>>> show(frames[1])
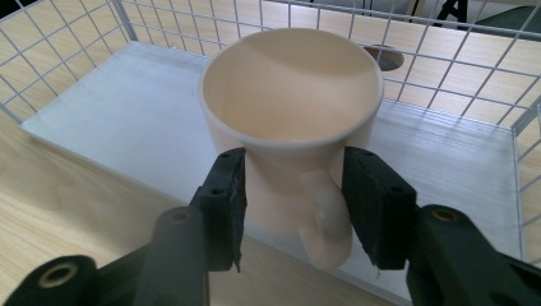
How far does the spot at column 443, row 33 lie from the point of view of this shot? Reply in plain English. The depth of the spot at column 443, row 33 is 32.2 cm.
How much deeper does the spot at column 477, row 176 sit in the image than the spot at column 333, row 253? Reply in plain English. Relative to the spot at column 333, row 253, the spot at column 477, row 176 is further back by 9.3 cm.
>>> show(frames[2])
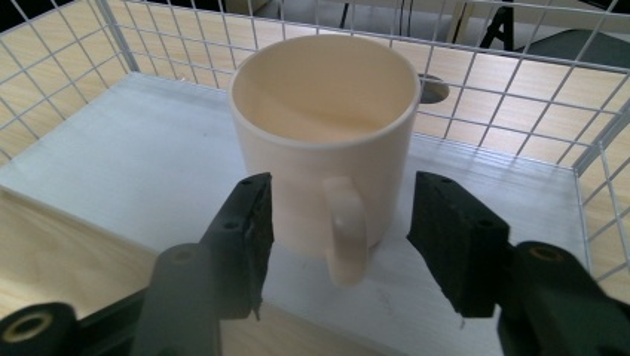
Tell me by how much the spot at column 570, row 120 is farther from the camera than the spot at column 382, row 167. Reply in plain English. The spot at column 570, row 120 is more remote from the camera than the spot at column 382, row 167 by 14.6 cm.
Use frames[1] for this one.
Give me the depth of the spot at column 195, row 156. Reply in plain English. The spot at column 195, row 156 appears at a camera distance of 21.6 cm.
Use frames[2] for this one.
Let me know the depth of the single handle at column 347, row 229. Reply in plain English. The single handle at column 347, row 229 is at a depth of 11.0 cm.
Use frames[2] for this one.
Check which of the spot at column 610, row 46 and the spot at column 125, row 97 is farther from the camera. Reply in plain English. Looking at the spot at column 610, row 46 and the spot at column 125, row 97, the one further back is the spot at column 610, row 46.
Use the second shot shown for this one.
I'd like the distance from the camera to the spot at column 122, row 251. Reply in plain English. From where the picture was taken, the spot at column 122, row 251 is about 21.0 cm away.
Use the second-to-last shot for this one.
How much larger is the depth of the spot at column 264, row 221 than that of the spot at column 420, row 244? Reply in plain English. Relative to the spot at column 420, row 244, the spot at column 264, row 221 is further back by 9.6 cm.
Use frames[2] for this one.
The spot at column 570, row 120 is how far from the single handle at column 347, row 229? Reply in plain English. The segment joining the single handle at column 347, row 229 and the spot at column 570, row 120 has a length of 26.7 cm.
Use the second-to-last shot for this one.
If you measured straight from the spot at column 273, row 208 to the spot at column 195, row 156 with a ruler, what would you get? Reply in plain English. The distance from the spot at column 273, row 208 to the spot at column 195, row 156 is 9.6 cm.
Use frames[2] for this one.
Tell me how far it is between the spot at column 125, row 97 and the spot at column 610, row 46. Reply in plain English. Straight-line distance, the spot at column 125, row 97 to the spot at column 610, row 46: 119.5 cm.
